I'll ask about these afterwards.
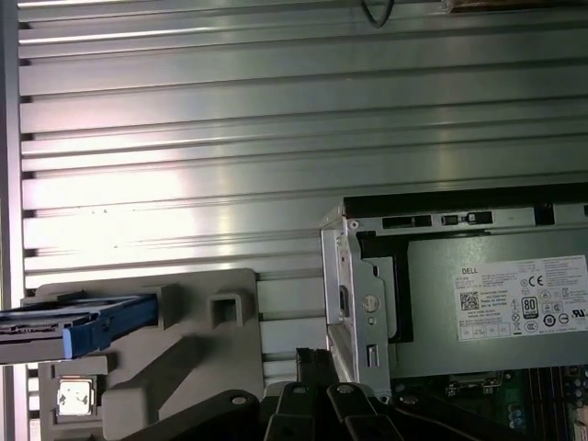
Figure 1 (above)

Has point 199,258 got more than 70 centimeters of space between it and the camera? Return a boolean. false
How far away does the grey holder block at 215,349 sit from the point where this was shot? 35.5 centimeters
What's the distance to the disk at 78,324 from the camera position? 21.2 centimeters
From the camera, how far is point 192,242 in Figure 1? 36.6 centimeters
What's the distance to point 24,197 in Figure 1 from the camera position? 36.7 centimeters
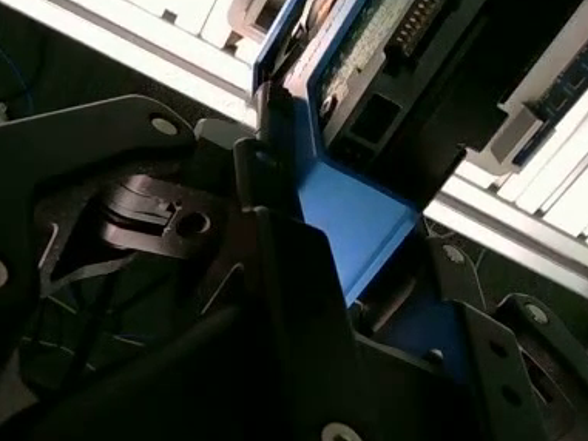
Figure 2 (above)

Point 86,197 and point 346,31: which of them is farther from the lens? point 346,31
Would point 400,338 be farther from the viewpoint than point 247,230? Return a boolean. true
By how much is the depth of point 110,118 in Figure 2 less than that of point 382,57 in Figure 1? 27.4 centimeters
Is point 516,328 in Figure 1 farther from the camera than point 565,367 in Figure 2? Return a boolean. true
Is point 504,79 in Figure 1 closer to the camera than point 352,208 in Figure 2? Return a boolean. false
